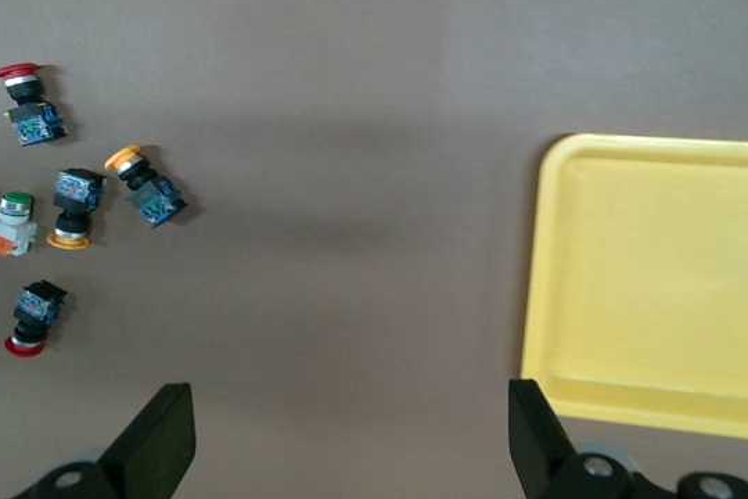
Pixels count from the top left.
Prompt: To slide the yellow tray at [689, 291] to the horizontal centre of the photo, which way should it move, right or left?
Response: Left.

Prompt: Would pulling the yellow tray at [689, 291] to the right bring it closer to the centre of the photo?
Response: No.

